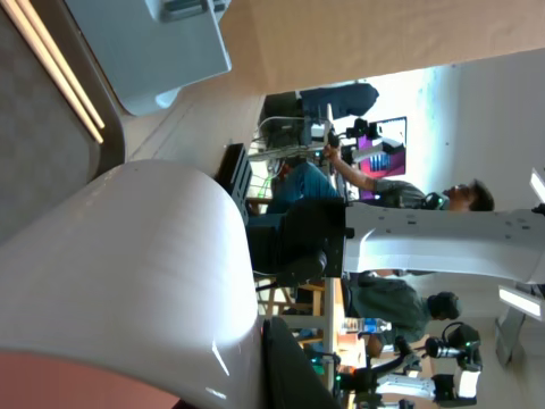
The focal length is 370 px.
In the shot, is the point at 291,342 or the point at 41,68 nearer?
the point at 291,342

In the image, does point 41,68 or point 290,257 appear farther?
point 290,257

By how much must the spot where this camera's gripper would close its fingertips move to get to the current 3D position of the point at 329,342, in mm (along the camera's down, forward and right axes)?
(518, 1394, 233)

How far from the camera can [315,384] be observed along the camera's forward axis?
0.201ft

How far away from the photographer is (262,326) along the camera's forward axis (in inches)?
3.52

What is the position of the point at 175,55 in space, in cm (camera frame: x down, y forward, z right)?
(-11.1, 27.1, -7.3)

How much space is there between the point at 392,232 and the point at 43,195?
31.5cm

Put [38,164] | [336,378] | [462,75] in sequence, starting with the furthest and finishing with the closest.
[462,75], [336,378], [38,164]

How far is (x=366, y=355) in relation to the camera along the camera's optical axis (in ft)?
6.120

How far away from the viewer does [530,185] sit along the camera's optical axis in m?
4.010

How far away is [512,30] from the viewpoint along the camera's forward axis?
75.8 cm

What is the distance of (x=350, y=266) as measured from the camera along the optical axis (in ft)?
1.316

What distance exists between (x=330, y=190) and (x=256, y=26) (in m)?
1.431

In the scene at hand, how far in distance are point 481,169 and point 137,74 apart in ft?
14.416

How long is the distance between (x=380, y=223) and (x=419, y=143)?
3.918 metres

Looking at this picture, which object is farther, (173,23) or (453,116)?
(453,116)

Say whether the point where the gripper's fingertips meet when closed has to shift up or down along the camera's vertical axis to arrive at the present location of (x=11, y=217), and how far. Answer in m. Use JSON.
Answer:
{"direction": "up", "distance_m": 0.027}

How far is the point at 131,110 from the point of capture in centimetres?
31.4

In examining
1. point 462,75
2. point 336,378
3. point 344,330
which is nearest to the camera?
point 336,378

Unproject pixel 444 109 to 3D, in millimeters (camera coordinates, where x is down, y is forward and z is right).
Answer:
(-945, 3759, 1707)

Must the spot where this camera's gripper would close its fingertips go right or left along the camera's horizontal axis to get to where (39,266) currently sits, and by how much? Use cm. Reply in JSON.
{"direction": "left", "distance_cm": 3.2}

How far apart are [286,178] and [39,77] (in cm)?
198.2

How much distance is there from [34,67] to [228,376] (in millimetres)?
235

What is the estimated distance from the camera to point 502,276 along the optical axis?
384mm

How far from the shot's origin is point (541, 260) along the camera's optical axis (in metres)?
0.363

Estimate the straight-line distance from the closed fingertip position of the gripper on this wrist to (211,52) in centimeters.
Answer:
23.1

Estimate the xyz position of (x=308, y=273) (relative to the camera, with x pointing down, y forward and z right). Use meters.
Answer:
(0.070, 0.382, 0.036)
